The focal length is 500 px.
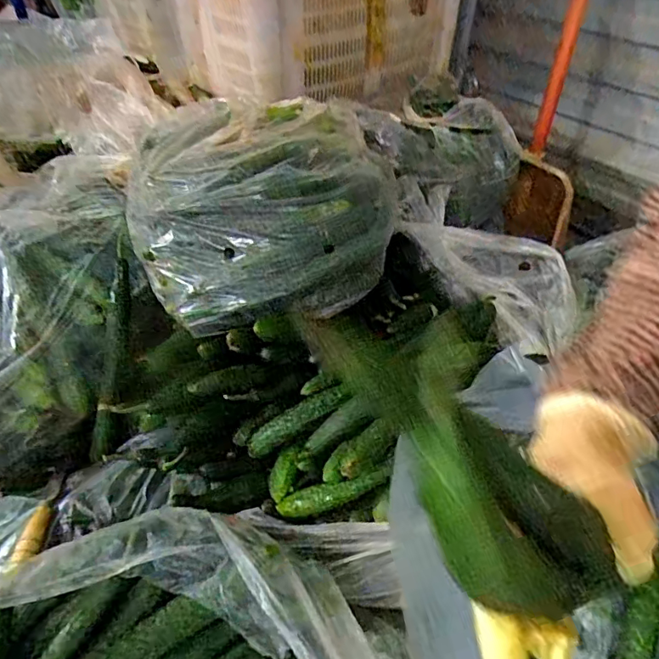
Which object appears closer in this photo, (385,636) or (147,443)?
(385,636)

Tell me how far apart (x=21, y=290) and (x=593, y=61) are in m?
1.18

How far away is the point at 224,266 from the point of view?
59.5 centimetres

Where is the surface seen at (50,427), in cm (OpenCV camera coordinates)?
(-33.9, 11.9, 60.7)

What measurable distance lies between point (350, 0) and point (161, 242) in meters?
0.62

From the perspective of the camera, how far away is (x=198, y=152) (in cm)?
62.7

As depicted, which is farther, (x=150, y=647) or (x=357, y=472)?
(x=357, y=472)

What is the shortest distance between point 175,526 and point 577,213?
110.5cm

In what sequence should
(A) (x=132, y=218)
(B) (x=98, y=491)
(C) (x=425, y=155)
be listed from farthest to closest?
(C) (x=425, y=155) > (A) (x=132, y=218) > (B) (x=98, y=491)

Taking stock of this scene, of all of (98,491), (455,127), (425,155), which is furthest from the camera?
(455,127)

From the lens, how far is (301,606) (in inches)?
18.50

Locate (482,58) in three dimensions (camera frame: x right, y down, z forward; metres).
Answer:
(0.395, -0.699, 1.288)

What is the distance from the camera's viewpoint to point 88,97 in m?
1.06

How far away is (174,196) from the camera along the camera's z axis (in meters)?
0.59

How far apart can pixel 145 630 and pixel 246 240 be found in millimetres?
403

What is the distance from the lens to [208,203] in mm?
588

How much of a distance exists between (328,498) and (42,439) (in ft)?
1.18

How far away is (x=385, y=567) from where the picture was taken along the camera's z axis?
21.10 inches

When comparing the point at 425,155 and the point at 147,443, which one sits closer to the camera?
the point at 147,443

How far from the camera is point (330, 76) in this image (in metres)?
1.00

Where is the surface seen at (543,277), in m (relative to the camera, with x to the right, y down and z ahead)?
(0.309, -0.075, 0.721)

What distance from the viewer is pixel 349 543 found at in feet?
1.76

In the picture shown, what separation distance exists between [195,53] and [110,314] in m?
0.68
